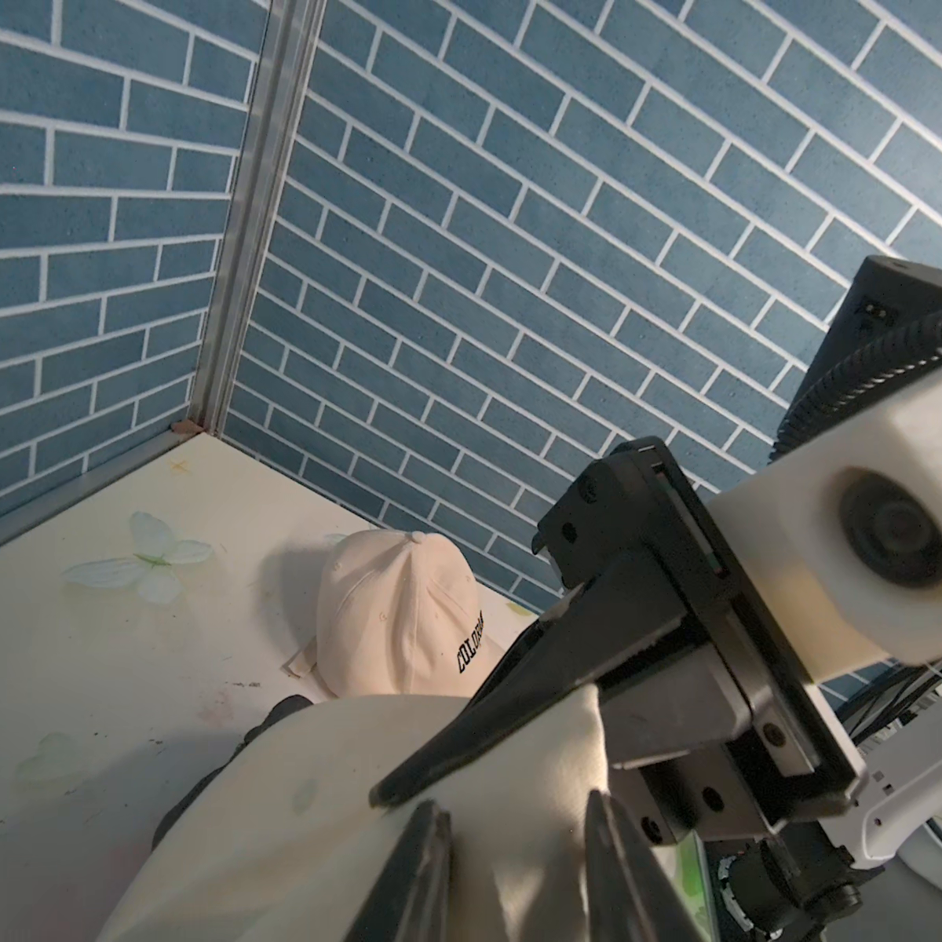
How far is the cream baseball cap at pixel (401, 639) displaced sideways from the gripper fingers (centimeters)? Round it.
left by 11
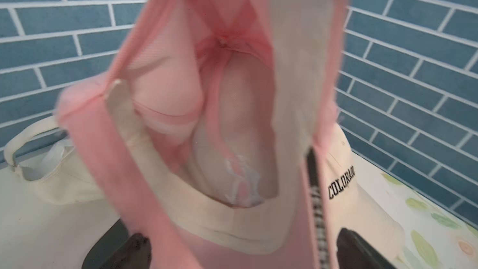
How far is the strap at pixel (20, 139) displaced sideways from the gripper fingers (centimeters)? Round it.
left by 23
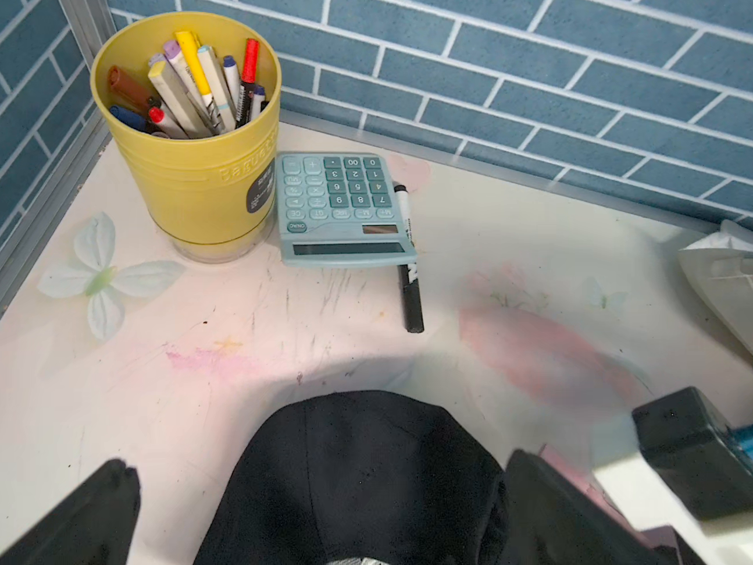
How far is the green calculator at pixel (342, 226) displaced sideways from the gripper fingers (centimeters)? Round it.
right by 2
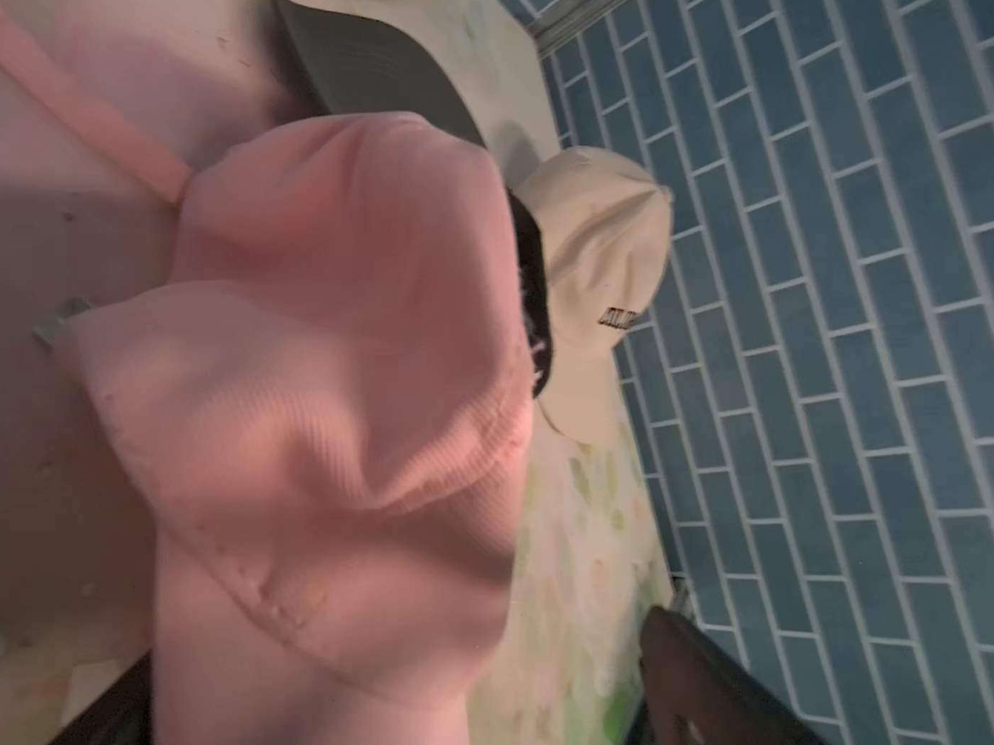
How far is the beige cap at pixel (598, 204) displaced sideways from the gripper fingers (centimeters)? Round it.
right by 14
